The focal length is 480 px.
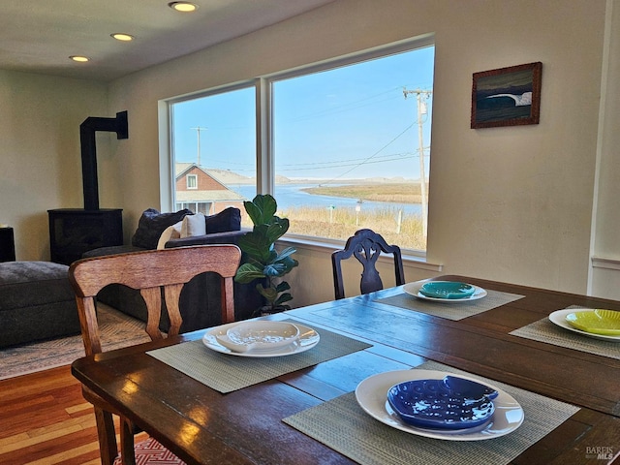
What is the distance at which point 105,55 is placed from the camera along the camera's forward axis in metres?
4.82

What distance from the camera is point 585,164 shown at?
2.22m

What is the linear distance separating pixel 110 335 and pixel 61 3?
94.1 inches

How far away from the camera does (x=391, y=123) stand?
3.22 meters

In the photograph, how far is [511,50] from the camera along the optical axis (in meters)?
2.45

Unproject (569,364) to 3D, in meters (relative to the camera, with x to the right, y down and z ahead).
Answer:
(0.58, 0.29, 1.07)

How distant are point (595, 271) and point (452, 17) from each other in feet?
5.05

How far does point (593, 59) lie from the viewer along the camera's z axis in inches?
85.5

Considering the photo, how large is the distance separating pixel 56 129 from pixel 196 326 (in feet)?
12.3

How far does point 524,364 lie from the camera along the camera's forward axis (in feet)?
3.51

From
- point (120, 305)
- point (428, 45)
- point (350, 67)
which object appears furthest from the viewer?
point (120, 305)

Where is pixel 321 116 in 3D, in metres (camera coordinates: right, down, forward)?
(0.09, -0.90, 3.75)

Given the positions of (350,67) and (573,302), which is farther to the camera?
(350,67)

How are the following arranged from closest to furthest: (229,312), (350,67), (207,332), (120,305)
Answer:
(207,332) → (229,312) → (350,67) → (120,305)

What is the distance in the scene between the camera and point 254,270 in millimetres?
3387

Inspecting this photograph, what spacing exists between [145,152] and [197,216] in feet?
6.53

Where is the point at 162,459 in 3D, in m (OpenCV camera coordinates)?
(-0.37, 0.57, 1.21)

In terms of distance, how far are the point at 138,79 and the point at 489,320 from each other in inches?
206

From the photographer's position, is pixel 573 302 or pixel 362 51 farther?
pixel 362 51

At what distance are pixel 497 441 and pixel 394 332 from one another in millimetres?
548

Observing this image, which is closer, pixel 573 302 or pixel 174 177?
pixel 573 302

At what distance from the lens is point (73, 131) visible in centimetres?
601

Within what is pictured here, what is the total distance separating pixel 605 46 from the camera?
215cm
